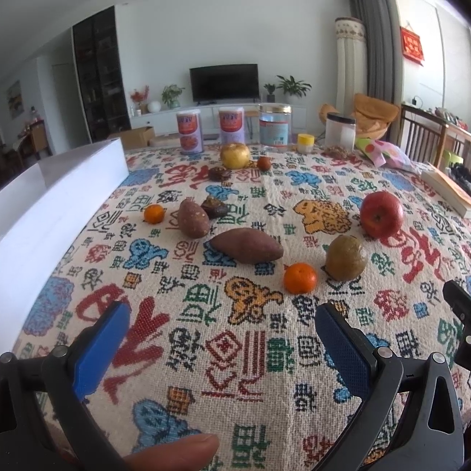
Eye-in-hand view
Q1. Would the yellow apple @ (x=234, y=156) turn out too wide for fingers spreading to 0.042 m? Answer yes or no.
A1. Yes.

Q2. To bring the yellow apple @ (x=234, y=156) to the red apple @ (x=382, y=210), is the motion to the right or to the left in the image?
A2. right

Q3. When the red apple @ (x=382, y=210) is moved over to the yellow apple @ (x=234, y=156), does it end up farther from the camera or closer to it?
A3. farther

